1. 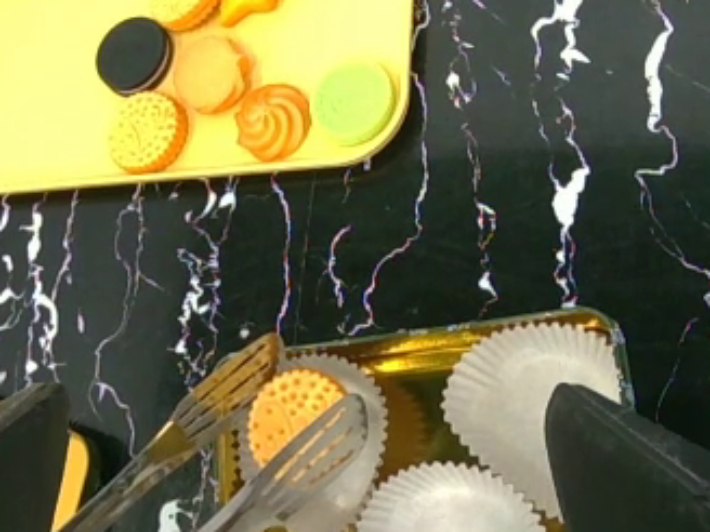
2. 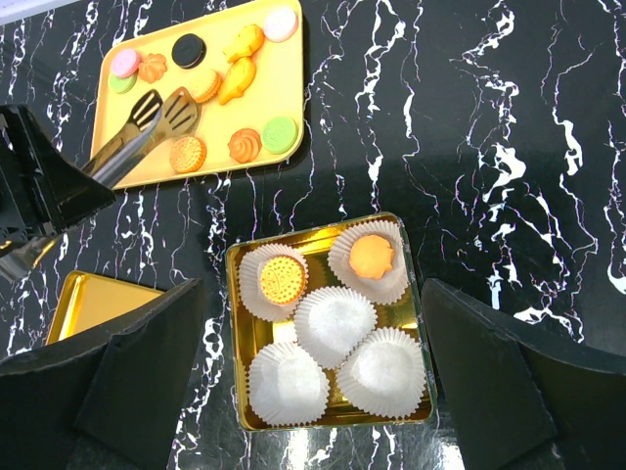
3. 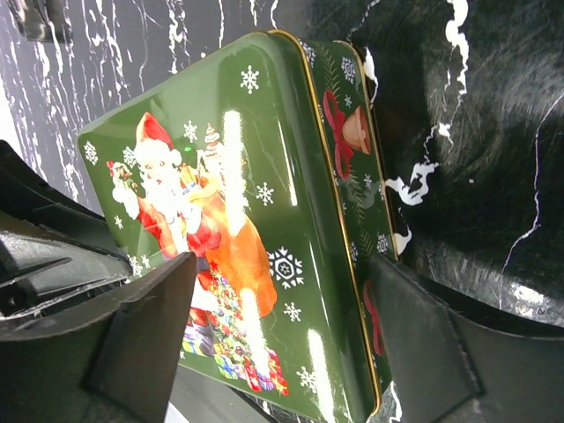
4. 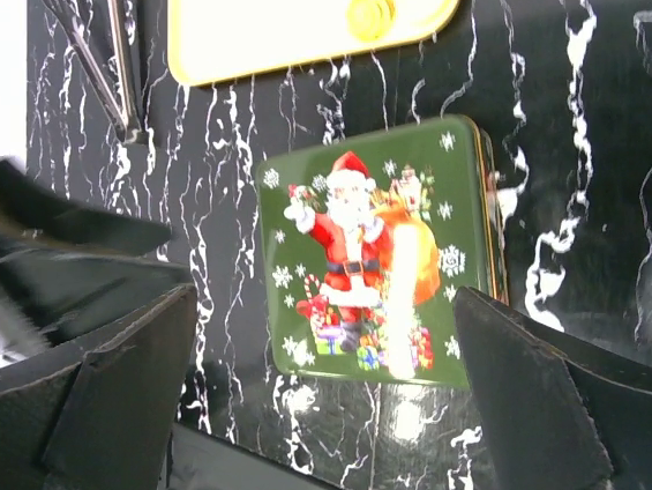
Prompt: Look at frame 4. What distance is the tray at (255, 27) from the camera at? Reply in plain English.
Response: Roughly 423 mm.

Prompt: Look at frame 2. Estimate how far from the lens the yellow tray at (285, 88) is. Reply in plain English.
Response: Maybe 446 mm.

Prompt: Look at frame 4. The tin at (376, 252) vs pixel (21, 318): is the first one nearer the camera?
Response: No

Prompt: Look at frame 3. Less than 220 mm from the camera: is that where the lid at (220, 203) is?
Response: Yes

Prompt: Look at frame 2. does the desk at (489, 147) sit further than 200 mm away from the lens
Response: Yes

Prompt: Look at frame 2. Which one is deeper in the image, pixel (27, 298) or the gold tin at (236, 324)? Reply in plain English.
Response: Pixel (27, 298) is deeper.

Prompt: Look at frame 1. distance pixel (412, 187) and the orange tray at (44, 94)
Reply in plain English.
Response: Looks like 245 mm.

